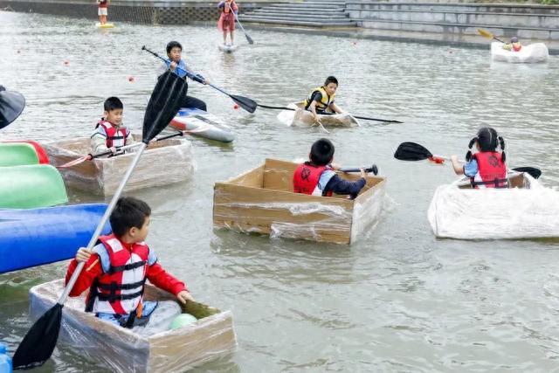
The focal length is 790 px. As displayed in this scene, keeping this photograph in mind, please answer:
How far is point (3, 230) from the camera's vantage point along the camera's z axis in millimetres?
5000

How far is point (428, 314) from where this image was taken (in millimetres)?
5180

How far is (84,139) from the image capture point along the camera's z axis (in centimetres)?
840

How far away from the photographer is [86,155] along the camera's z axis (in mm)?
8039

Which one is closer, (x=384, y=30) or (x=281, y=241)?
(x=281, y=241)

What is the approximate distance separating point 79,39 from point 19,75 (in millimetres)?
10166

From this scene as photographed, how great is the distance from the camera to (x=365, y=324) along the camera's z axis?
198 inches

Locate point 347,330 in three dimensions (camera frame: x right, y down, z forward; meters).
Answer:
(0.42, 0.90, 4.93)

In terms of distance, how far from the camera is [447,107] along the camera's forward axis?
13.2 m

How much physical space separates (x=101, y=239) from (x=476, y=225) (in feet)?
11.1

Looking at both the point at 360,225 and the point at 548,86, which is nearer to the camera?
the point at 360,225

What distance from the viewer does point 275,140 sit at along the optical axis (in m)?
10.5

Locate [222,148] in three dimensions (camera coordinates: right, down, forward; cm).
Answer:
(-71, -48, 990)

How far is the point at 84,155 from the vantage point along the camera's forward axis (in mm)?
8094

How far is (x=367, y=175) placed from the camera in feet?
22.7

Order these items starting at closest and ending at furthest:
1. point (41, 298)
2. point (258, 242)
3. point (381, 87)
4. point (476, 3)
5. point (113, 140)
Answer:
1. point (41, 298)
2. point (258, 242)
3. point (113, 140)
4. point (381, 87)
5. point (476, 3)

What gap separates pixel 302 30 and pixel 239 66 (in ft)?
34.3

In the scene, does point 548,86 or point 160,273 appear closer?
point 160,273

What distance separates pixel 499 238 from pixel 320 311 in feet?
6.80

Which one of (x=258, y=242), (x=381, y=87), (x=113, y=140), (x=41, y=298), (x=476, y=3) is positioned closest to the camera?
(x=41, y=298)

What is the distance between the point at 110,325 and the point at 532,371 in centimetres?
236

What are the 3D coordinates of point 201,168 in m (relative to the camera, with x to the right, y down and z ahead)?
(-0.87, -0.20, 8.84)

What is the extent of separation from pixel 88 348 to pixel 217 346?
2.30 feet
